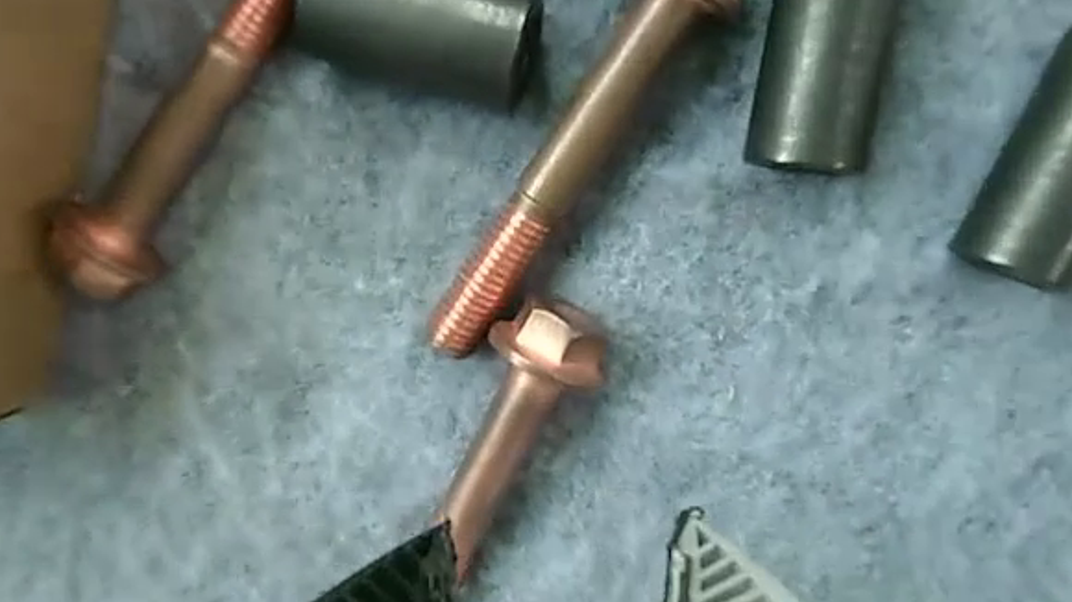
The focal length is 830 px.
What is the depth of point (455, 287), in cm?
13.8
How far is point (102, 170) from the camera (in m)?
0.15
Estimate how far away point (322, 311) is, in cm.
14.8
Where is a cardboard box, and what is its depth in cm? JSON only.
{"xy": [8, 48], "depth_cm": 11.9}
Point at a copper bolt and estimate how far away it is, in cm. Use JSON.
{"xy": [102, 250], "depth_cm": 13.7}
